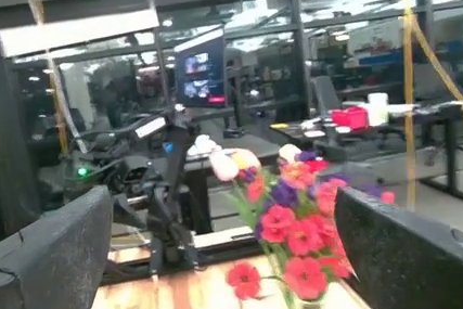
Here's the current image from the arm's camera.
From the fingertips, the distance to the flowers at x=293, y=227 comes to 29.2 centimetres.
